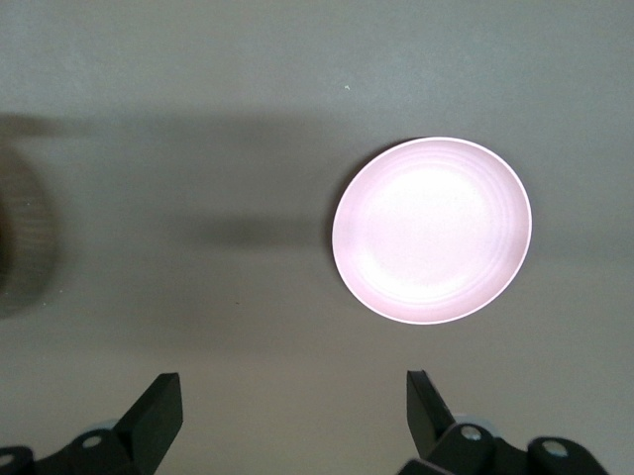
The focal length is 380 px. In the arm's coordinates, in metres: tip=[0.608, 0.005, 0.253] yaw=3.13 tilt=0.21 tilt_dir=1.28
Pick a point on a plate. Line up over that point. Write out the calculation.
Plate: pixel (432, 225)
Going straight down, the gripper lands at: (320, 221)
Gap right in the picture ≈ 0.115 m
Gap up in the picture ≈ -0.002 m
Picture right, in the arm's axes = (cos(yaw), sin(yaw)) = (cos(3.13), sin(3.13)) = (-1.000, 0.012)
Picture up, in the arm's axes = (-sin(yaw), cos(yaw)) = (-0.012, -1.000)
Move = gap right * picture right + gap up * picture up = 0.115 * (-1.000, 0.012) + (-0.002) * (-0.012, -1.000) = (-0.115, 0.003) m
Target = tip + move = (0.608, 0.005) + (-0.115, 0.003) = (0.493, 0.008) m
Length of the move = sqrt((-0.115)^2 + 0.003^2) = 0.115 m
Lined up before the move (within 0.02 m)? 0.115 >= 0.02, so no
